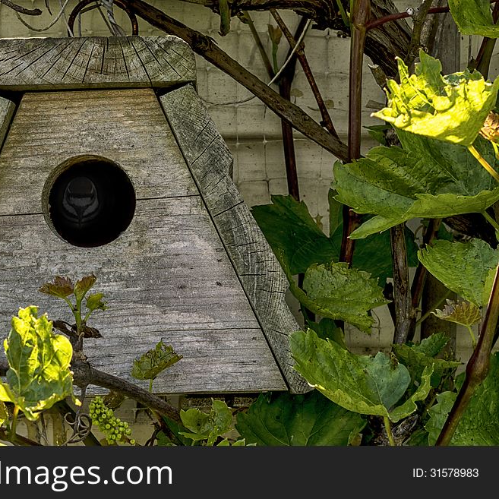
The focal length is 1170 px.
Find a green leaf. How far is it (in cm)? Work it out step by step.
Position in the image: (320, 247)
Opposite edges: (253, 215), (415, 265)
Size in the image = sqrt((415 - 253)^2 + (265 - 215)^2) = 170 px
Real size: about 12.2 cm
Distance = focal length * real size / size in the image = 1170 * 12.2 / 170 = 84.0 cm
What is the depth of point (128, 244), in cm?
69.8
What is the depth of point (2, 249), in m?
0.700
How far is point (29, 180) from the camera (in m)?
0.703
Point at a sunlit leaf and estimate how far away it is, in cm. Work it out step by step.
Position in the image: (357, 377)
Opposite edges: (292, 349), (421, 399)
Size in the image = sqrt((421 - 292)^2 + (399 - 349)^2) = 138 px
Real size: about 7.7 cm
Distance = focal length * real size / size in the image = 1170 * 7.7 / 138 = 65.3 cm
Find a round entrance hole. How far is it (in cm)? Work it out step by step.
Position in the image: (90, 201)
Opposite edges: (87, 156), (93, 247)
Size in the image = sqrt((93 - 87)^2 + (247 - 156)^2) = 91 px
Real size: about 5.9 cm
Distance = focal length * real size / size in the image = 1170 * 5.9 / 91 = 75.9 cm
